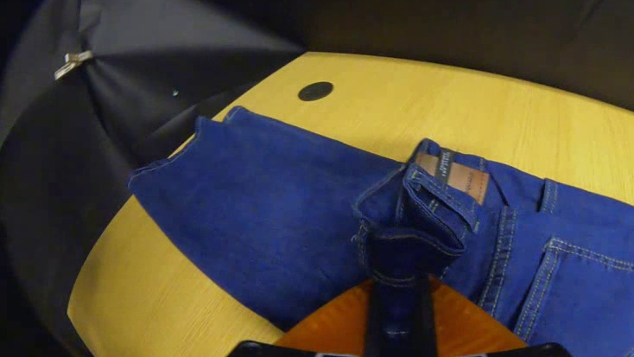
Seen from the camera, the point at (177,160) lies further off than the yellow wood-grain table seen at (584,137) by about 12.6 centimetres.
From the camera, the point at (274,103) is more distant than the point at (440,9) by 16.8 centimetres.
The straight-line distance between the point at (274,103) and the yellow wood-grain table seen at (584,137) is 44.3 centimetres.
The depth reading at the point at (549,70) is 23.9 centimetres.
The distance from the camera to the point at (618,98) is 18.8 centimetres.
